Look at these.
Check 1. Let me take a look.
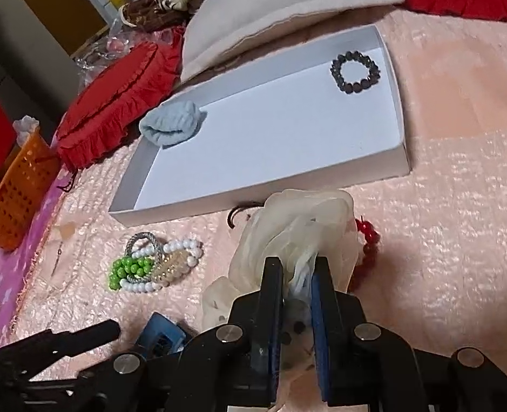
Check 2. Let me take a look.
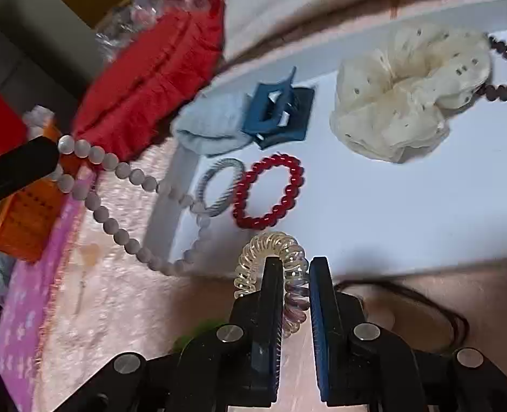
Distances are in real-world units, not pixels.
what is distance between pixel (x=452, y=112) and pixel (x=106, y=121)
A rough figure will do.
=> 0.43 m
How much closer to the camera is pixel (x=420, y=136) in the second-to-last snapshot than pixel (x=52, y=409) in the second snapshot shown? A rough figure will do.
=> 0.07 m
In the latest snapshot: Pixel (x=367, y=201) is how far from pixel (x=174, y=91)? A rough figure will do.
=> 0.28 m
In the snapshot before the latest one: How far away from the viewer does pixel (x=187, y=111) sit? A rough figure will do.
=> 0.42 m
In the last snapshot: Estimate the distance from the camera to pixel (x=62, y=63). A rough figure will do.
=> 1.45 m
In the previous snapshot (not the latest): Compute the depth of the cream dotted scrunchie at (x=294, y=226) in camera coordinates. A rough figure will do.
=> 0.14 m
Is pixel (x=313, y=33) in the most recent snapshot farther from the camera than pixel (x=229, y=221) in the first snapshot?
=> Yep
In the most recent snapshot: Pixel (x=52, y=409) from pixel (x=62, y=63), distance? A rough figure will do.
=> 1.70 m
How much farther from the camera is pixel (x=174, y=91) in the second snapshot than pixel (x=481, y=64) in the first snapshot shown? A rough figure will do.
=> 0.15 m
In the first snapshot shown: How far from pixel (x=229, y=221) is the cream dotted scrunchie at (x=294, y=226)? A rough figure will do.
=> 0.16 m
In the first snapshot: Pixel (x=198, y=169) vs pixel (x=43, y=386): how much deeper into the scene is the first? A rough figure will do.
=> 0.23 m
